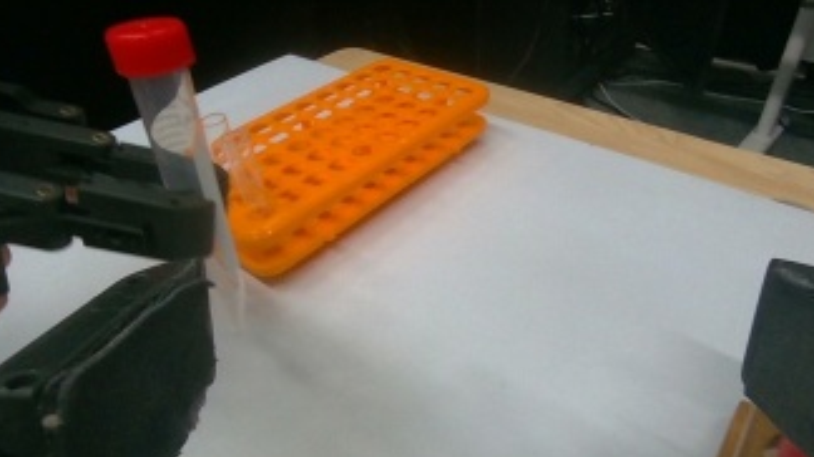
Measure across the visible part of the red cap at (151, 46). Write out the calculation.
Real size ≈ 2.1 cm
Endpoints: (111, 54), (190, 39)
Size in the image = √((190 - 111)² + (54 - 39)²) = 80 px
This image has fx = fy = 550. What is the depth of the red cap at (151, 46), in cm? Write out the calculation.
Distance = focal length · real size / size in the image = 550 · 2.1 / 80 = 14.4 cm
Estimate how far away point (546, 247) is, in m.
0.360
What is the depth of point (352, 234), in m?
0.383
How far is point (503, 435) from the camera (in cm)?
25.8
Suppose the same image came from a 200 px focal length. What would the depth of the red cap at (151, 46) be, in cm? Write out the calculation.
Distance = focal length · real size / size in the image = 200 · 2.1 / 80 = 5.2 cm
